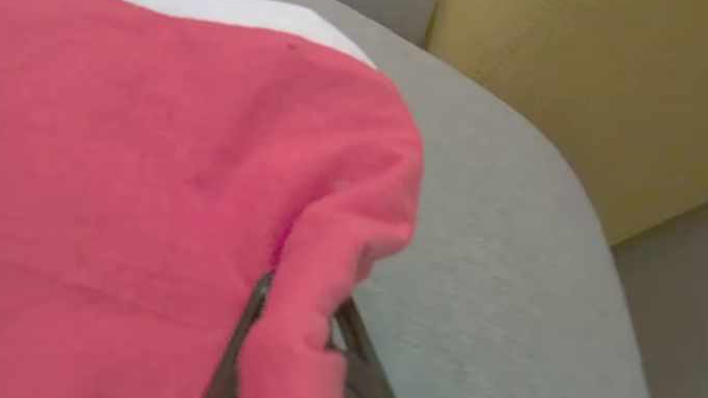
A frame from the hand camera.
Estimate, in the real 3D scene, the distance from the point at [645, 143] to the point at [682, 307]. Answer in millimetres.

188 millimetres

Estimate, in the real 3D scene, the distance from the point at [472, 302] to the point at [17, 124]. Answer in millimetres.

192 millimetres

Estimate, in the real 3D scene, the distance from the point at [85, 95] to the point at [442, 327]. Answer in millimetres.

160 millimetres

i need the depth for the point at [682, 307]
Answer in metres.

0.535 metres

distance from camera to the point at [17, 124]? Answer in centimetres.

14.1 centimetres

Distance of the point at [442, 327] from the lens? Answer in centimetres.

21.8 centimetres

